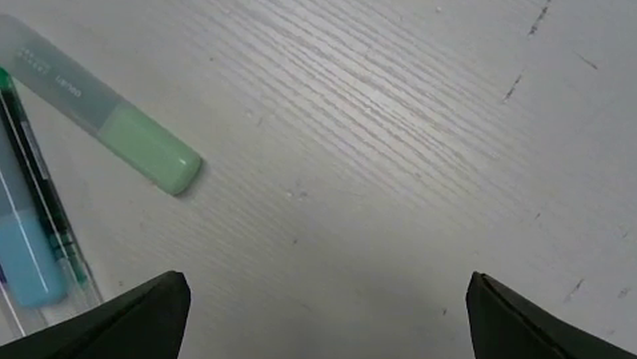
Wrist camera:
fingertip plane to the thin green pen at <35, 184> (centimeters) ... 9.2
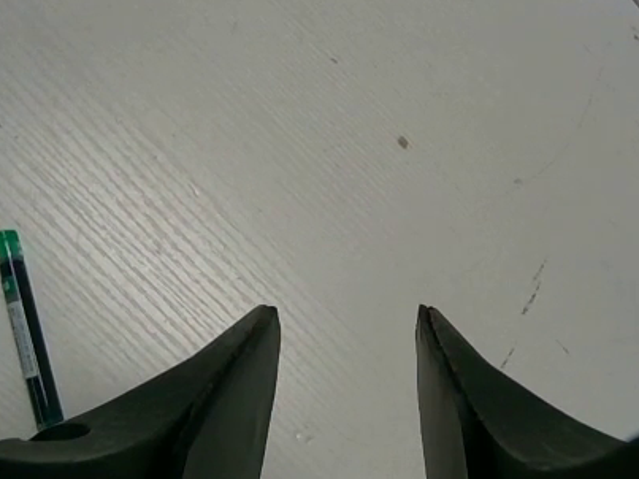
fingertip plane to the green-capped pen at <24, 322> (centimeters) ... 5.0
